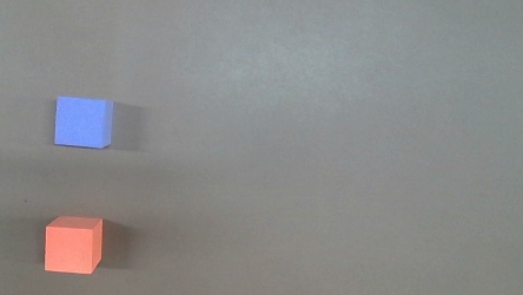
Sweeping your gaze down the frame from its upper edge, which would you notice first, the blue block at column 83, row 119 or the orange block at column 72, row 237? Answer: the blue block
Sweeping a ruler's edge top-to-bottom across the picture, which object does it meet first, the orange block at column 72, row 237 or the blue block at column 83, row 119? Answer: the blue block
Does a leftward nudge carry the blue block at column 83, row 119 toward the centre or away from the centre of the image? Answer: away from the centre
